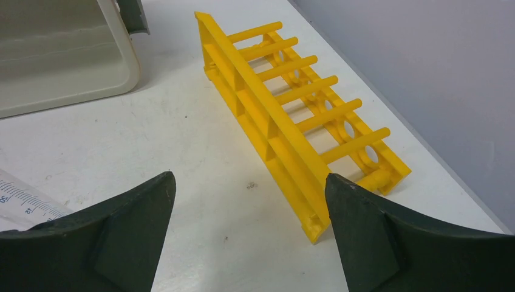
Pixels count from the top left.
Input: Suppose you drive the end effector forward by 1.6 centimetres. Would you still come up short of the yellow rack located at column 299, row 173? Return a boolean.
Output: true
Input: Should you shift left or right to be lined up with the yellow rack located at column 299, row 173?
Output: right
